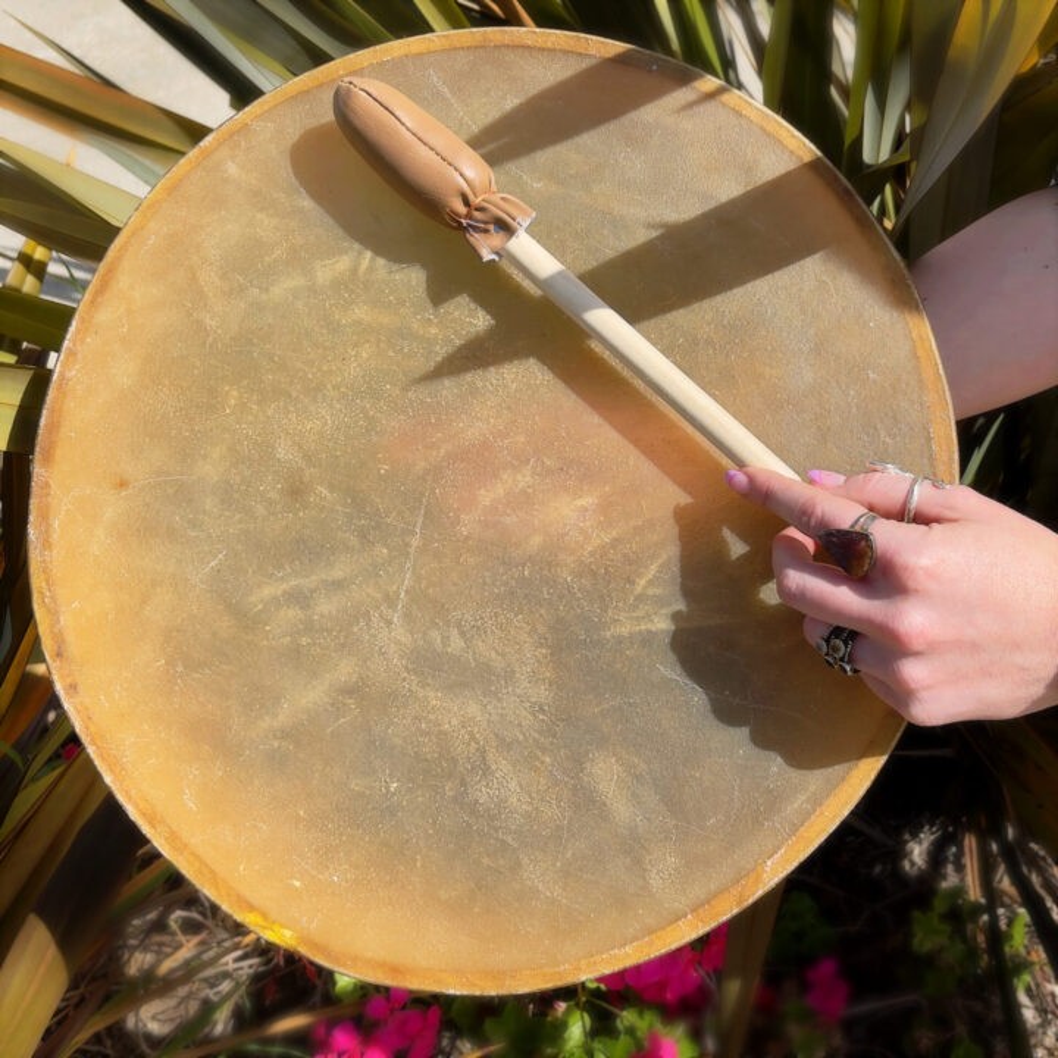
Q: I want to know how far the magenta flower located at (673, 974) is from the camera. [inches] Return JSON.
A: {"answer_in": 31.3}
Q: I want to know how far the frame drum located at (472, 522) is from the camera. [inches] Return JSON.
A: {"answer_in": 23.7}
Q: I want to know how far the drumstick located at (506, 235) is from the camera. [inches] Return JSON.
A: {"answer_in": 23.0}
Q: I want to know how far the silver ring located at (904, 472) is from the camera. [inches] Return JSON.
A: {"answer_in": 23.1}
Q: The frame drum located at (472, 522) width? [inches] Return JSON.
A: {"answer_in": 15.2}
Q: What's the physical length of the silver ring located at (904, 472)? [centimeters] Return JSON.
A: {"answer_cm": 3.4}
